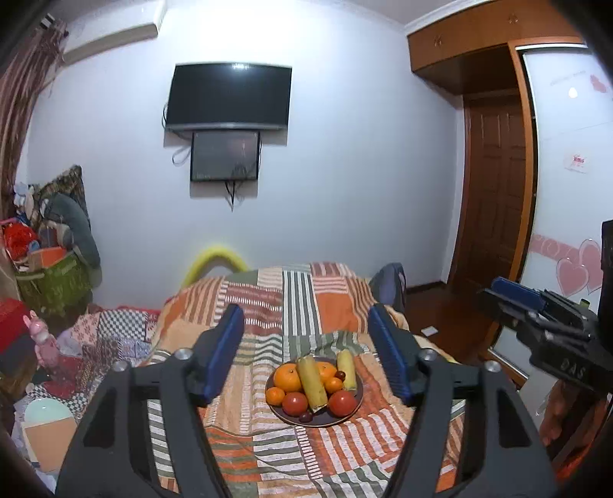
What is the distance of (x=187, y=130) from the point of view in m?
1.132

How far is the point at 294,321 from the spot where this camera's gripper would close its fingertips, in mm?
547

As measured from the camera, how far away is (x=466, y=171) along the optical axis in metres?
1.797

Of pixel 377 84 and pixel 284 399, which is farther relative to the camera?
pixel 377 84

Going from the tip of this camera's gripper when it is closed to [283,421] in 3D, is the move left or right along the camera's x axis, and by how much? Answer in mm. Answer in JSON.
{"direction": "left", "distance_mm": 42}

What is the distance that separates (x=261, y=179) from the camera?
1.370m

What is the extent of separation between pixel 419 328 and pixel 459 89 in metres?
2.190

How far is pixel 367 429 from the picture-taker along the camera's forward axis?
0.993 ft

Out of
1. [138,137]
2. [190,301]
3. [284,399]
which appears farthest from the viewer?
[138,137]

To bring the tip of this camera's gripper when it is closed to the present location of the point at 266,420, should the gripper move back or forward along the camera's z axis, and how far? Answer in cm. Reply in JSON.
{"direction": "forward", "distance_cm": 20.0}

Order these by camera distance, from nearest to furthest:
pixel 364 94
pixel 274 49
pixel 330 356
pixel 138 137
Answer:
pixel 330 356 < pixel 138 137 < pixel 274 49 < pixel 364 94

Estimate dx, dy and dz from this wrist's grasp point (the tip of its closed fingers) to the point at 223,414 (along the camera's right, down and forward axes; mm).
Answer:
(-153, 271, 200)

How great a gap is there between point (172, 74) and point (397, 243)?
2.084 metres

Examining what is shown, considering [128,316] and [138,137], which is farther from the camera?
[138,137]

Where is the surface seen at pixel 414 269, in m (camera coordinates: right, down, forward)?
(1.004, 0.202, 2.028)

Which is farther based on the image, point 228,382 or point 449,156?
point 449,156

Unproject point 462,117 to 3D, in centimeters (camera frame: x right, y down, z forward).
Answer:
(154.5, -129.7, 169.3)

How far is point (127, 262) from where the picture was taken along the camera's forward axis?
3.936 feet

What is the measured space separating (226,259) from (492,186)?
7.306 ft

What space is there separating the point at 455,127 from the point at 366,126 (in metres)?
1.139

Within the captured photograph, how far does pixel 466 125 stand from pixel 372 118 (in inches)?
44.12

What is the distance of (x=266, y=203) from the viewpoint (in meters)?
1.422

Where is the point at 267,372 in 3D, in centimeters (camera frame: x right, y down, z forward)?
(-8.5, 26.9, 45.0)

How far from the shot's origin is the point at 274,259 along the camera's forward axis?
5.059ft

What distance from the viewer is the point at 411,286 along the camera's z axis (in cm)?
208.4

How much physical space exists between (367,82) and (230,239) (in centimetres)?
148.3

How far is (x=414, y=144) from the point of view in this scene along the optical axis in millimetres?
1654
